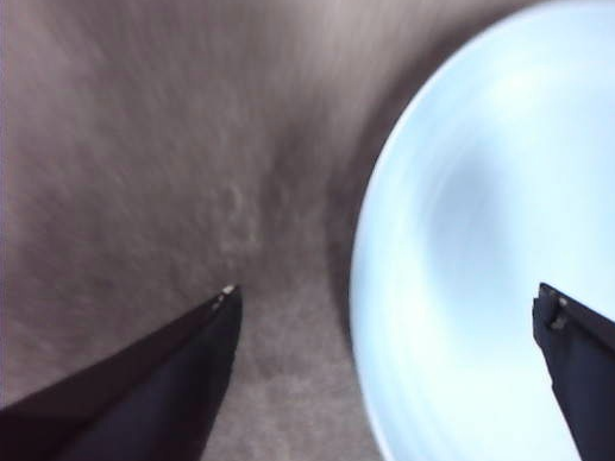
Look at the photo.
[request] Suppose you drive the end effector forward by 50 millimetres. Would you still come up short of the plate near (576, 155)? Write 1 for yes and 0 for no.
[reply] 1
[request] Give me the side offset to the plate near (576, 155), measured from the fingertips. Give it in millimeters. Number only. Use signs: + is right.
[reply] 72
[request] For alignment with the plate near (576, 155), how much vertical motion in the tool frame does the gripper need in millimeters? Number only. Use signs: + is up.
[reply] 14
